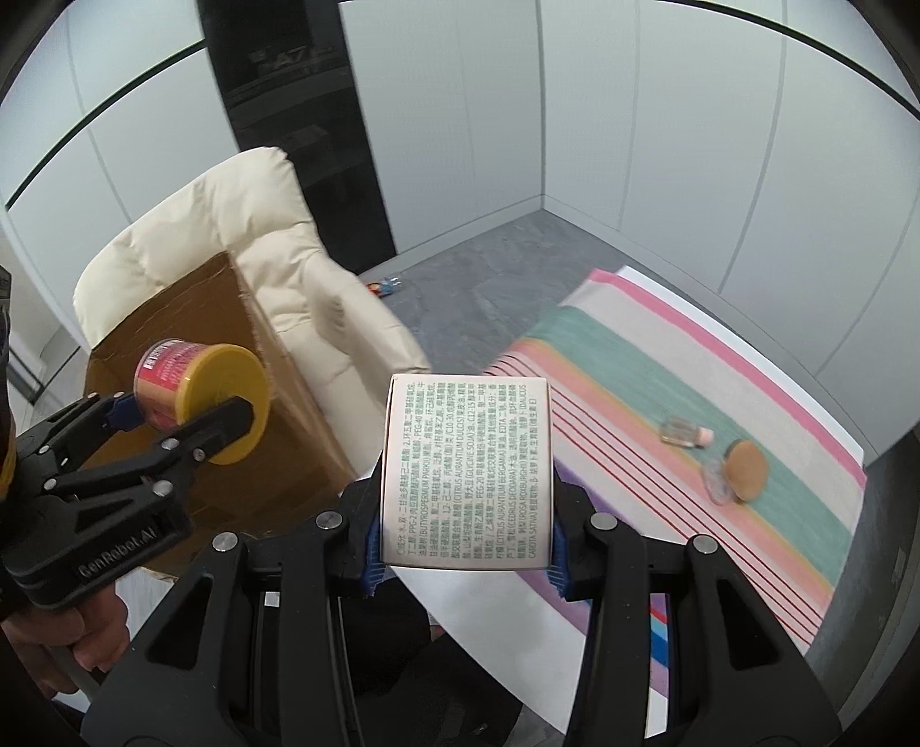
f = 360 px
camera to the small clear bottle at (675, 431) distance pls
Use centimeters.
approximately 33.5 cm
